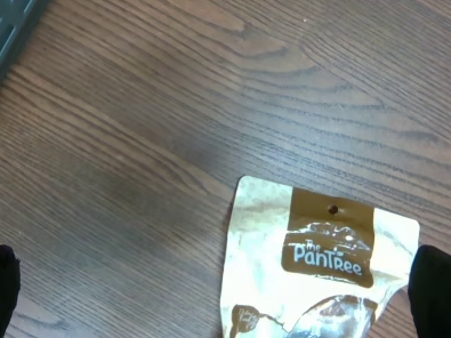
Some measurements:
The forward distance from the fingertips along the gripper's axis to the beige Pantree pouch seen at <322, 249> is 145 mm.
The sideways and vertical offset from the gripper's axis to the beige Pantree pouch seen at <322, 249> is 88 mm right and 130 mm down.
